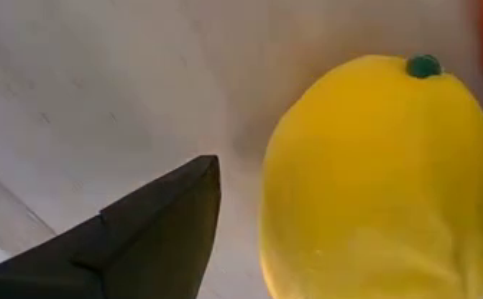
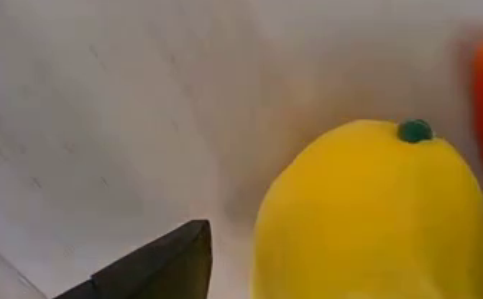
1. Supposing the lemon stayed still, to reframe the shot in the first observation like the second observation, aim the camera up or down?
Up
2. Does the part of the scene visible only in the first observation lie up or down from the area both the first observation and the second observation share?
Down
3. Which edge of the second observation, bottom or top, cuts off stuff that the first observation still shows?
Bottom
